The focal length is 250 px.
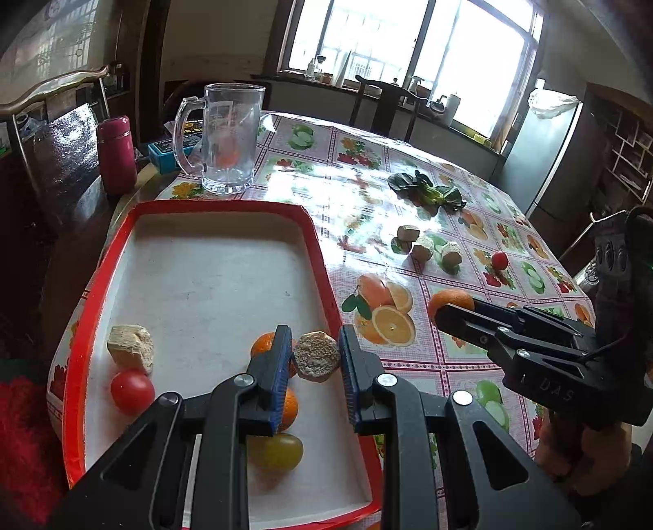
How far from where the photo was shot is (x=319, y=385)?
0.176m

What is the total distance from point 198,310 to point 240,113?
0.238m

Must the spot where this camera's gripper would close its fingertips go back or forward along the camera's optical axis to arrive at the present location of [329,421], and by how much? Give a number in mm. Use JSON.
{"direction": "forward", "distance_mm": 26}

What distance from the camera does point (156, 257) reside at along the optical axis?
0.222 meters

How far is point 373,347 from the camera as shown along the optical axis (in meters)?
0.211

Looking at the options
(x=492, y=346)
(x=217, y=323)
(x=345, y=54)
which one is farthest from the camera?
(x=345, y=54)

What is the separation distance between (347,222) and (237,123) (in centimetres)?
19.9

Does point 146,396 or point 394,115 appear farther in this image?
point 394,115

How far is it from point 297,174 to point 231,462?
1.360 ft

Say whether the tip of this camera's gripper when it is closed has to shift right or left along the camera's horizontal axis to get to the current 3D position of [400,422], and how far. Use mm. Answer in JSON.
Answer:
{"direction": "right", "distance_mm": 25}

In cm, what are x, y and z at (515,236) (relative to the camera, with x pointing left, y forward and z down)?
(-48.9, 46.1, -7.6)

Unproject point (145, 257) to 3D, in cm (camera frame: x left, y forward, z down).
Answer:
(17.4, 21.8, -1.0)

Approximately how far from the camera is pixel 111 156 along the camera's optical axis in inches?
11.07

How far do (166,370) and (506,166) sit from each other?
213.4 centimetres

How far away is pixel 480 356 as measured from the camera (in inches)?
8.86

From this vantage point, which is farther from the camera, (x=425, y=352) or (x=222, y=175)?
(x=222, y=175)

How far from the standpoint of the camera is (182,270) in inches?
8.70

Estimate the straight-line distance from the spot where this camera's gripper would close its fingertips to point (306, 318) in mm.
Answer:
88

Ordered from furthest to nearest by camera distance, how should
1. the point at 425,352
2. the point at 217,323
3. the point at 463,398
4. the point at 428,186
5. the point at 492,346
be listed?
the point at 428,186 → the point at 425,352 → the point at 217,323 → the point at 492,346 → the point at 463,398

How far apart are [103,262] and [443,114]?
1.936 meters

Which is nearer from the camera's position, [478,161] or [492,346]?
[492,346]

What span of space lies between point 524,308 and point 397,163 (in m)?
0.442

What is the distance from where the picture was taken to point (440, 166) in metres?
0.551

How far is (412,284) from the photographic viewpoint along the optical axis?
0.280 m

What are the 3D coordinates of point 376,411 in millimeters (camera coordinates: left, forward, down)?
(-20, 69, 46)

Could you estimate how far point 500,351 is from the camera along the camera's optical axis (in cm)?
10.0

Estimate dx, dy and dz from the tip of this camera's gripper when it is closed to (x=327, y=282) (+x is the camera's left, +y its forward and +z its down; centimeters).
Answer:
(-1.2, 8.6, -2.2)
